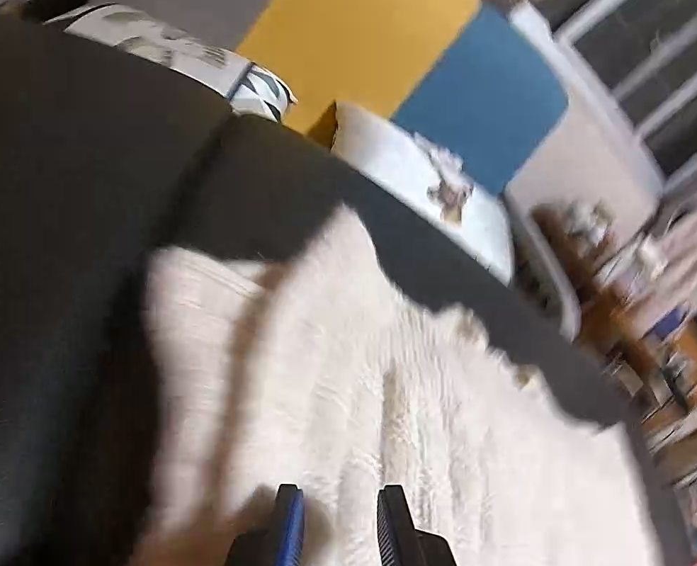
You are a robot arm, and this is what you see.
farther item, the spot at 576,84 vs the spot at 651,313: spot at 651,313
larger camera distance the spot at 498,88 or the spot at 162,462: spot at 498,88
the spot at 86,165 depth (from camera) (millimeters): 211
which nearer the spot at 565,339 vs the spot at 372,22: spot at 565,339
